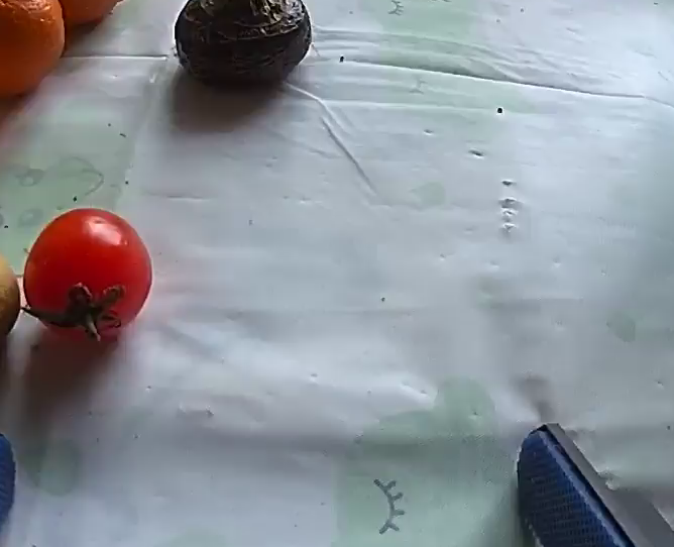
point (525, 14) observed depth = 8.5 inches
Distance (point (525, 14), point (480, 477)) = 6.9 inches
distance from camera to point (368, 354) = 5.0 inches
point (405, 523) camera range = 4.3 inches
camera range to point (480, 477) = 4.5 inches
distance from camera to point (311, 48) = 7.4 inches
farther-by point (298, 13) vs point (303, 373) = 1.8 inches
